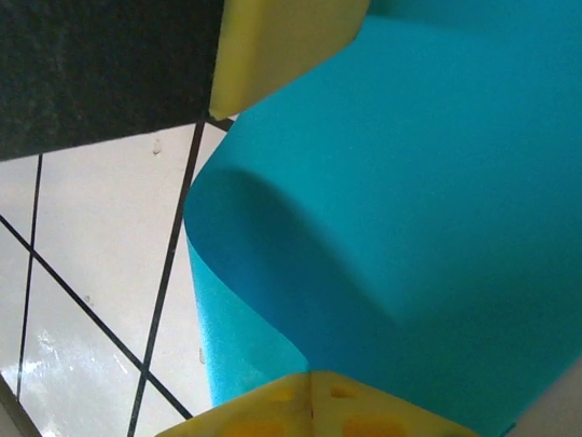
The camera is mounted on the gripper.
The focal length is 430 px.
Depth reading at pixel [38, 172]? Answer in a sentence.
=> Along the camera's viewing axis, pixel [38, 172] is 8.0 inches out.
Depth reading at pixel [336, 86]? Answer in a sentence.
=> Along the camera's viewing axis, pixel [336, 86] is 4.0 inches out.
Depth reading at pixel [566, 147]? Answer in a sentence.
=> Along the camera's viewing axis, pixel [566, 147] is 2.9 inches out.
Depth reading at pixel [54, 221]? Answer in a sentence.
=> Along the camera's viewing axis, pixel [54, 221] is 7.8 inches out.
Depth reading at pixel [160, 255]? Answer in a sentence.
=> Along the camera's viewing axis, pixel [160, 255] is 5.9 inches out.
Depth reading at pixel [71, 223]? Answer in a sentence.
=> Along the camera's viewing axis, pixel [71, 223] is 7.4 inches out.
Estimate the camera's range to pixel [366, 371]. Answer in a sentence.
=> Relative to the camera, pixel [366, 371] sits at a depth of 3.7 inches.
